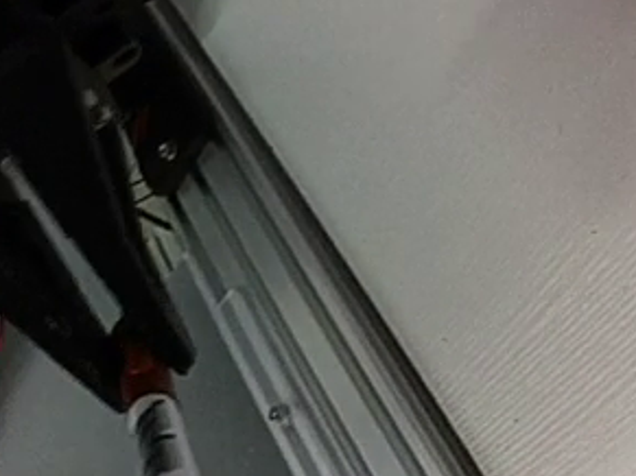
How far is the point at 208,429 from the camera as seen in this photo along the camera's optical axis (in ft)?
1.580

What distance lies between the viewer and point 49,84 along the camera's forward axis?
14.0cm

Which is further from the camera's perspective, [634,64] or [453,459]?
[453,459]

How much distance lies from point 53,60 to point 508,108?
25.8cm

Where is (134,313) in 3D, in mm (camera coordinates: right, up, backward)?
(-39, -16, -157)

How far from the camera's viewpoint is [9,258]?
0.492 ft

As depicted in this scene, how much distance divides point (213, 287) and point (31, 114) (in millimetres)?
345

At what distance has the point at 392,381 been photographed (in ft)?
1.245

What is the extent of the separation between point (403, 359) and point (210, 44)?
0.889 feet

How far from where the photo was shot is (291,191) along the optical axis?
45.1 cm

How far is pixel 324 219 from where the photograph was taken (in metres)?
0.434

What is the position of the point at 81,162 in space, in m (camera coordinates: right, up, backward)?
(-0.048, 0.015, -0.146)

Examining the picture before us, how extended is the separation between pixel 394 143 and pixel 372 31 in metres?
0.068

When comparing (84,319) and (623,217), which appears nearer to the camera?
(84,319)

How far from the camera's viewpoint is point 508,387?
341mm

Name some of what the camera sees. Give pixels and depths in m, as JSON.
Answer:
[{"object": "white wood-grain table", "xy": [615, 341], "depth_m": 0.305}]

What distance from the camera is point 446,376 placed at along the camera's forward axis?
1.203ft

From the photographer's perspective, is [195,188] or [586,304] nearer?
[586,304]
